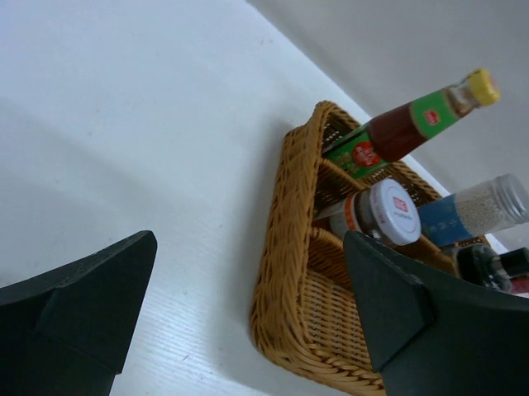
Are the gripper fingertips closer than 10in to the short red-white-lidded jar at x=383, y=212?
Yes.
